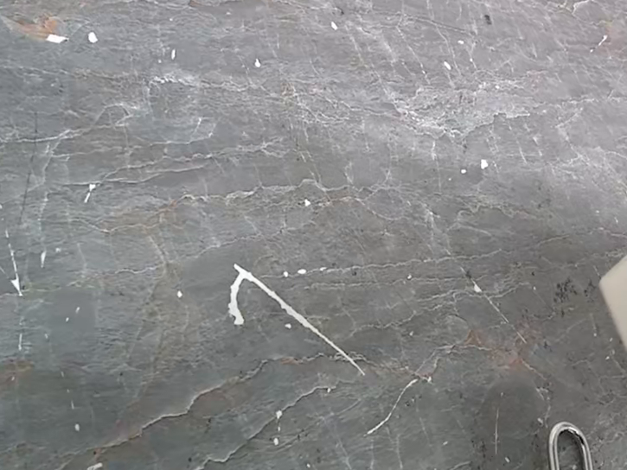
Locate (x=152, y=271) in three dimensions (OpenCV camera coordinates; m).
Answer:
(-0.060, 0.014, 0.252)

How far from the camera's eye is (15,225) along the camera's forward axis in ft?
0.815

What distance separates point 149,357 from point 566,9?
382mm

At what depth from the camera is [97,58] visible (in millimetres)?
294

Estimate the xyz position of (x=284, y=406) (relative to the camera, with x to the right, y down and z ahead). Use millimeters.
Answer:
(-9, 64, 237)

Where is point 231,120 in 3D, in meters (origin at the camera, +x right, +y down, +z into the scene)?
(-0.035, -0.051, 0.296)

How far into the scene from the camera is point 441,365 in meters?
0.261

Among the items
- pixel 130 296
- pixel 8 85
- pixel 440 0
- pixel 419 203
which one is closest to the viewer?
pixel 130 296

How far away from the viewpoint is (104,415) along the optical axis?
223mm

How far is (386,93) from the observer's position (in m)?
0.332

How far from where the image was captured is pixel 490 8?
1.309 feet

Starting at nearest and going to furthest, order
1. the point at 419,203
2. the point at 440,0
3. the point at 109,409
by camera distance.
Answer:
1. the point at 109,409
2. the point at 419,203
3. the point at 440,0

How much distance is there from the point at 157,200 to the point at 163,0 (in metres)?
0.110

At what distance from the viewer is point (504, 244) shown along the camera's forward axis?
30.4 cm

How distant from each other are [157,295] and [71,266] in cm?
3.2

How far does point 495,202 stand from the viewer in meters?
0.316

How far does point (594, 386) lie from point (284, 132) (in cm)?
19.9

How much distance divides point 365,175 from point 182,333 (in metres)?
0.116

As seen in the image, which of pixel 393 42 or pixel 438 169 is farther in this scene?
pixel 393 42

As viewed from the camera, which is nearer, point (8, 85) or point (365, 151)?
point (8, 85)

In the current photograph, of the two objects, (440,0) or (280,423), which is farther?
(440,0)

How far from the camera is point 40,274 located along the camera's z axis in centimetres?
24.2

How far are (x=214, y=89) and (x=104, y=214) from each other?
0.081 m
